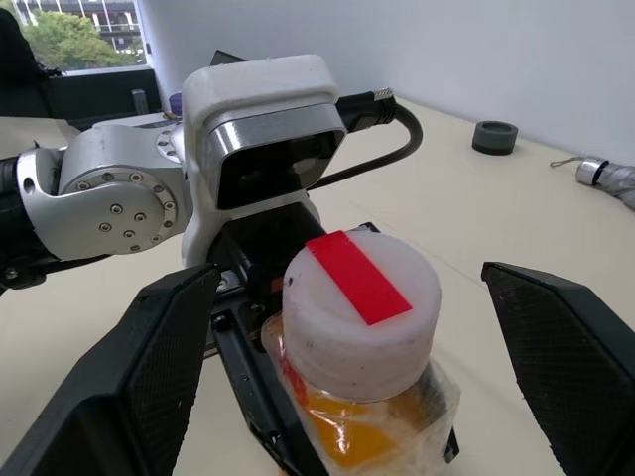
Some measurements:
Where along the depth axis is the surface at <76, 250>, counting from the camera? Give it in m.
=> 0.195
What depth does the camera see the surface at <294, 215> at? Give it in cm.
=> 16.6
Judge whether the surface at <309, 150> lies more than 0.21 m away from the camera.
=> No
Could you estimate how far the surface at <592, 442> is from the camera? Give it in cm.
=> 6.5
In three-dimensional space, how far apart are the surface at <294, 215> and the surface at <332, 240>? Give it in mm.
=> 47
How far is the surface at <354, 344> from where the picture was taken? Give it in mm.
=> 91
